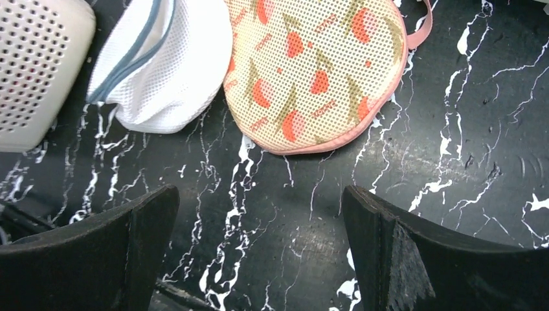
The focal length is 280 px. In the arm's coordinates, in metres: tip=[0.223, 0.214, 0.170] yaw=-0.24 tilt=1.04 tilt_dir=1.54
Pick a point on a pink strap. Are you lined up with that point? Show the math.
Pink strap: at (416, 38)
Spot straight below the gripper: (311, 192)
Gap right in the image ≈ 0.108 m
Gap up in the image ≈ 0.148 m
Image right, in the arm's axes = (cos(yaw), sin(yaw)) = (cos(-0.24), sin(-0.24)) = (0.971, -0.238)
Image up, in the arm's axes = (-sin(yaw), cos(yaw)) = (0.238, 0.971)
Move = gap right · image right + gap up · image up = 0.108 · (0.971, -0.238) + 0.148 · (0.238, 0.971) = (0.140, 0.118) m
New position = tip + move = (0.223, 0.214) + (0.140, 0.118) = (0.363, 0.332) m
Distance to move = √(0.140² + 0.118²) = 0.183 m
Lined up (within 0.02 m)? 0.183 ≥ 0.02, so no
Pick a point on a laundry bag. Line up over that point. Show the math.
Laundry bag: at (321, 48)
Spot straight below the gripper: (311, 192)
Gap right in the image ≈ 0.022 m
Gap up in the image ≈ 0.126 m
Image right, in the arm's axes = (cos(yaw), sin(yaw)) = (cos(-0.24), sin(-0.24)) = (0.971, -0.238)
Image up, in the arm's axes = (-sin(yaw), cos(yaw)) = (0.238, 0.971)
Move = gap right · image right + gap up · image up = 0.022 · (0.971, -0.238) + 0.126 · (0.238, 0.971) = (0.051, 0.117) m
New position = tip + move = (0.223, 0.214) + (0.051, 0.117) = (0.274, 0.331) m
Distance to move = √(0.051² + 0.117²) = 0.128 m
Lined up before the move (within 0.02 m)? 0.128 ≥ 0.02, so no
